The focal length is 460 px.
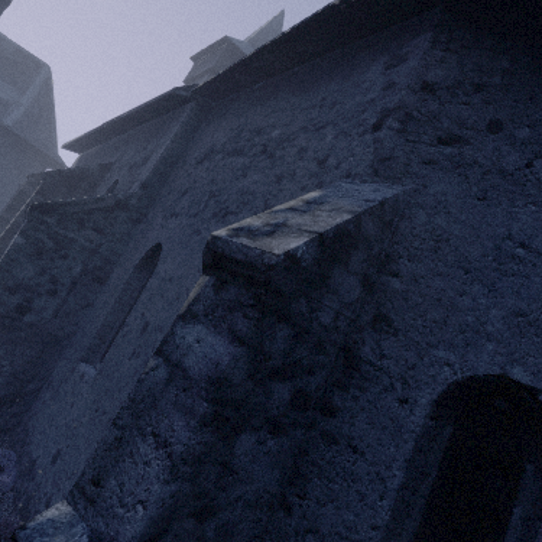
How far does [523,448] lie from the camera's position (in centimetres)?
329

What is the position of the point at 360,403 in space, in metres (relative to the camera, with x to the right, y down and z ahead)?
(0.71, 1.00, 3.56)

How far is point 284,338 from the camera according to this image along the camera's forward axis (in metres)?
3.05

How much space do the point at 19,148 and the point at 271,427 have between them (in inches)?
1004

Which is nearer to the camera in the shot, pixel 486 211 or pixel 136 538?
pixel 136 538

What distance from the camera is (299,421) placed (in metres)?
3.44

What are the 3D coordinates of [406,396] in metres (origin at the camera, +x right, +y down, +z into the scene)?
(1.05, 0.94, 3.48)

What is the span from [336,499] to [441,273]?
73.0 inches

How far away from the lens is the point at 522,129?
375 centimetres

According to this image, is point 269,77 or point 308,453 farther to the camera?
point 269,77

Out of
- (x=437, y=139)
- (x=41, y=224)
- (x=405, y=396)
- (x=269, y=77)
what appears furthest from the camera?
(x=41, y=224)

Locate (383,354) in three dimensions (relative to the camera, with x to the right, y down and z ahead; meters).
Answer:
(0.90, 0.65, 3.61)

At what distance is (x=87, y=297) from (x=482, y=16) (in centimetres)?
761

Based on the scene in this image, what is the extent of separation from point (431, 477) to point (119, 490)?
2.08 meters

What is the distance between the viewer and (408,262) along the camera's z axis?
147 inches

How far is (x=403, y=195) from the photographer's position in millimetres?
3733

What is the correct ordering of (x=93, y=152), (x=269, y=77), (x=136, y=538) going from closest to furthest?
(x=136, y=538)
(x=269, y=77)
(x=93, y=152)

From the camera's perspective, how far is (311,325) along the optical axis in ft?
10.6

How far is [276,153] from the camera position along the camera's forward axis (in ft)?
19.1

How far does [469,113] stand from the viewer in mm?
3932

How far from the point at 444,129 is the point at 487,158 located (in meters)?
0.48

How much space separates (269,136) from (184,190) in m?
2.33

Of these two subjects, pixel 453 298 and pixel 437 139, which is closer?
pixel 453 298
